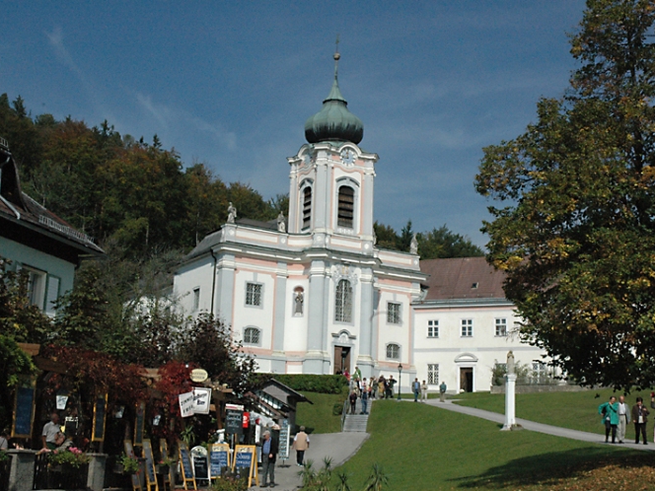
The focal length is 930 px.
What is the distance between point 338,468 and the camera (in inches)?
1152

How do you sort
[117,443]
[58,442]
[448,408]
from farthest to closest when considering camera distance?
[448,408] → [117,443] → [58,442]

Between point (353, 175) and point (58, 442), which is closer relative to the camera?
point (58, 442)

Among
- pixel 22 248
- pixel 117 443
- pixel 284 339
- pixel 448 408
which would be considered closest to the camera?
pixel 117 443

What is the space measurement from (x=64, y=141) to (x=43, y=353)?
63.1 meters

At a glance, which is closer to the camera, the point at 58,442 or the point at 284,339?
the point at 58,442

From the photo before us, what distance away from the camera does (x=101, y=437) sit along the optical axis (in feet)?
60.4

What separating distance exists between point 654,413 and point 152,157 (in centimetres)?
4676

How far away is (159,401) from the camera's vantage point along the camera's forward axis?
2171cm

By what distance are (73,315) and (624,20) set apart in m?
15.1

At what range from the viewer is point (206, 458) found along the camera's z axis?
22272mm

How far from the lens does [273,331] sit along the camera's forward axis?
5660 cm

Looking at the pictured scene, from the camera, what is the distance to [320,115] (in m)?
62.0

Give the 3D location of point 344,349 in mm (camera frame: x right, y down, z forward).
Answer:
(1064, 6415, 57060)

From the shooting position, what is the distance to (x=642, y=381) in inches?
717

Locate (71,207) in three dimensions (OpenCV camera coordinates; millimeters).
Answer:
(-19149, -2841, 69291)

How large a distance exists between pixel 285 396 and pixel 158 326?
24.4ft

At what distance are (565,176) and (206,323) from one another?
18364 mm

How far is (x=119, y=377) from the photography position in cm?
1901

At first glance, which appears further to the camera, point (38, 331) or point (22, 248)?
point (22, 248)

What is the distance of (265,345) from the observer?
56.2m

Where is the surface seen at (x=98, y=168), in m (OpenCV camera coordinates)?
(-17.81, -6.01, 71.91)

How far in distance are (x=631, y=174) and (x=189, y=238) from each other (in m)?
57.6
